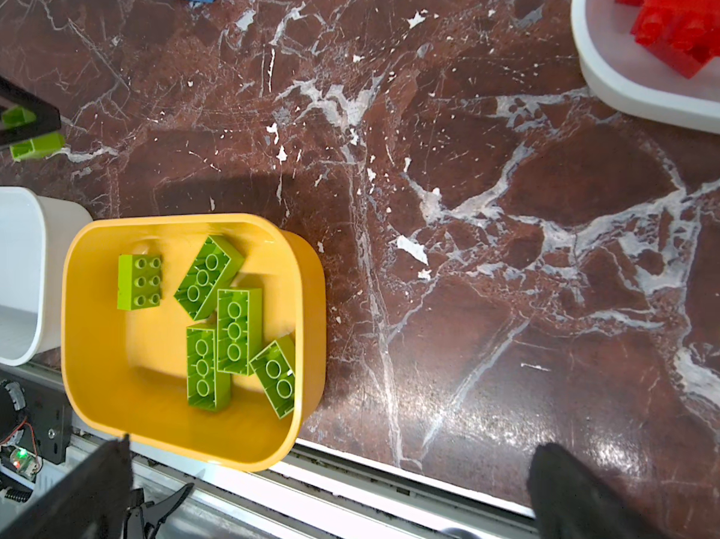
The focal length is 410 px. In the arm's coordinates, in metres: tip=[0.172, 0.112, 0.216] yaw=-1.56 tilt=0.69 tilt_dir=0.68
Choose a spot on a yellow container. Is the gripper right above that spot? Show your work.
Yellow container: at (125, 349)
Going straight down, the gripper lands at: (456, 321)
Offset right in the image ≈ -0.314 m
Offset up in the image ≈ -0.044 m
Image right, in the arm's axes = (cos(yaw), sin(yaw)) = (cos(-1.56), sin(-1.56)) = (0.011, -1.000)
Image up, in the arm's axes = (-sin(yaw), cos(yaw)) = (1.000, 0.011)
Move = offset right · image right + offset up · image up = -0.314 · (0.011, -1.000) + (-0.044) · (1.000, 0.011) = (-0.047, 0.314) m
Goal = tip + move = (0.172, 0.112) + (-0.047, 0.314) = (0.125, 0.426) m
Length of the move = √((-0.047)² + 0.314²) = 0.317 m
Lined up (within 0.02 m)? 0.317 ≥ 0.02, so no
